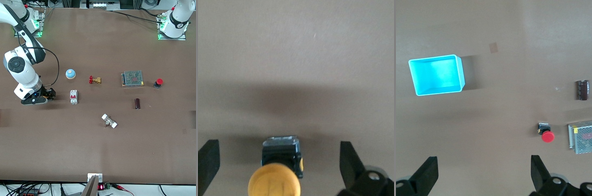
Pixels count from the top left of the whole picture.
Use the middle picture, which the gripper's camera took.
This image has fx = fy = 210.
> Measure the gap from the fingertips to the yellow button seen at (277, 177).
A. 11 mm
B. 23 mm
B.
